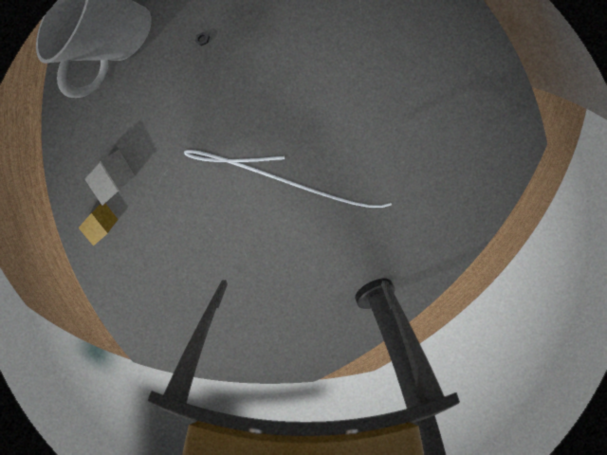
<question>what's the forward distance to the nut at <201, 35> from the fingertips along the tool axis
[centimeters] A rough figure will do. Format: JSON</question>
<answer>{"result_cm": 10}</answer>
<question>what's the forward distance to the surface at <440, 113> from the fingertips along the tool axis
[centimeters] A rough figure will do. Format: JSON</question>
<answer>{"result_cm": 17}</answer>
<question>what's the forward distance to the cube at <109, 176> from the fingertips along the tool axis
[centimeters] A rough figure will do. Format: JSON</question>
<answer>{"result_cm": 6}</answer>
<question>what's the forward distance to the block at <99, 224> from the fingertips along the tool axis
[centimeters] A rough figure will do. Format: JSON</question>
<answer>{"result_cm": 7}</answer>
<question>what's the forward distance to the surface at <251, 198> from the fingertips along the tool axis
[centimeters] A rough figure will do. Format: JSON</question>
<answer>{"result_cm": 14}</answer>
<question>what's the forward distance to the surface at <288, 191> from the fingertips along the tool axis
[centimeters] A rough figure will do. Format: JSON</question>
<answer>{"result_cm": 15}</answer>
